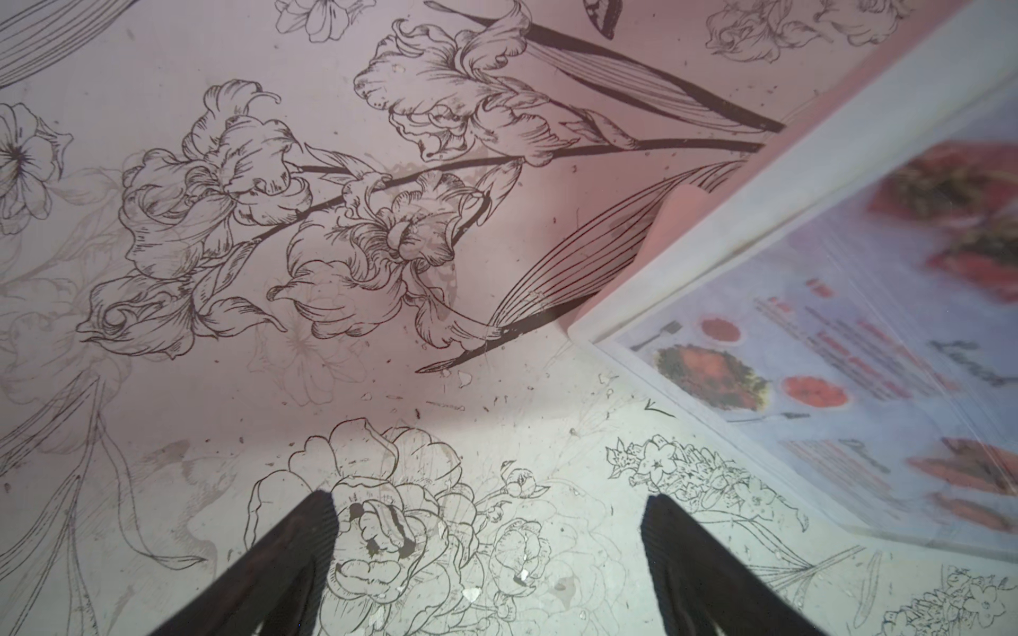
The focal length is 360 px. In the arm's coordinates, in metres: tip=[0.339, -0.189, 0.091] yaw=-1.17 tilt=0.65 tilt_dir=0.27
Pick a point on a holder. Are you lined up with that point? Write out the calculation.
Holder: at (688, 231)
Spot straight below the gripper: (477, 453)
Gap right in the picture: about 0.053 m
Gap up in the picture: about 0.071 m
Picture right, in the arm's axes = (cos(yaw), sin(yaw)) = (cos(-1.17), sin(-1.17)) = (0.390, -0.921)
Picture up, in the arm's axes = (-sin(yaw), cos(yaw)) = (0.921, 0.390)
Move = gap right * picture right + gap up * picture up = 0.053 * (0.390, -0.921) + 0.071 * (0.921, 0.390) = (0.086, -0.021) m
Goal = tip + move = (0.339, -0.189) + (0.086, -0.021) = (0.425, -0.210) m
Length of the move = sqrt(0.086^2 + (-0.021)^2) = 0.089 m
Lined up (within 0.02 m)? 0.089 >= 0.02, so no
